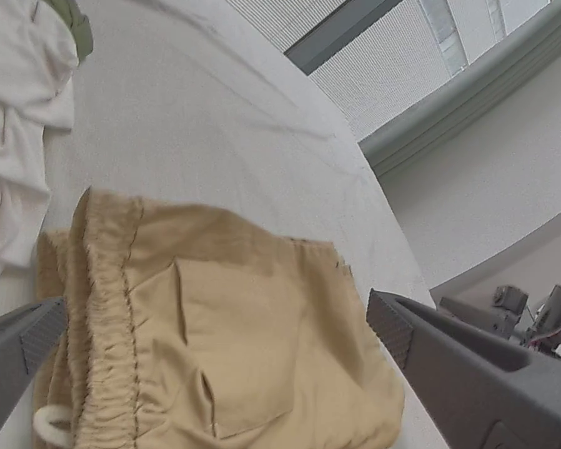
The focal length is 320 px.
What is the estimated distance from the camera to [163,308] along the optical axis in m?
0.189

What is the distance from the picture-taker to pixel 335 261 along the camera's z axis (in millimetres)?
425

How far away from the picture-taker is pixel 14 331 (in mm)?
62

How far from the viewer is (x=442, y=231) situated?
198.4cm

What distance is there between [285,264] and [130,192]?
196 millimetres

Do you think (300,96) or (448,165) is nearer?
(300,96)

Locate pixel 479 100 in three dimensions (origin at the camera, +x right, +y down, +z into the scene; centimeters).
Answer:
(123.4, -66.7, 175.2)

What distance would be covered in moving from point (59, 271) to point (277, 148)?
46.1 cm

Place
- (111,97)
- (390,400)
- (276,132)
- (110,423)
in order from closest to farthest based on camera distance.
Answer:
(110,423) → (111,97) → (390,400) → (276,132)

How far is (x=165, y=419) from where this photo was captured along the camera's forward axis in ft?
0.492

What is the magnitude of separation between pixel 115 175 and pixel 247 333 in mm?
165

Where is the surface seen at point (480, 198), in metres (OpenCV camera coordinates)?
(1.216, -0.102, 1.874)

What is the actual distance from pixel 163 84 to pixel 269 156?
0.722ft

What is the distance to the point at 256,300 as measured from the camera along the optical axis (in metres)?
0.281

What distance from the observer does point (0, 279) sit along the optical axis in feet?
0.465

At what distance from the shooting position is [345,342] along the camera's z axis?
410 millimetres

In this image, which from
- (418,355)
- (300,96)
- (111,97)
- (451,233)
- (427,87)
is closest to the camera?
(418,355)

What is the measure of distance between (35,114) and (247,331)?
220mm

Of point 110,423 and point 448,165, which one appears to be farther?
point 448,165

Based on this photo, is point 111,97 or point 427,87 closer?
point 111,97

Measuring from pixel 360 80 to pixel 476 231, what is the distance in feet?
3.781

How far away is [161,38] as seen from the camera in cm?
39.7

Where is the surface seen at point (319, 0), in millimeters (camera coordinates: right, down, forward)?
(209, -931, 1177)
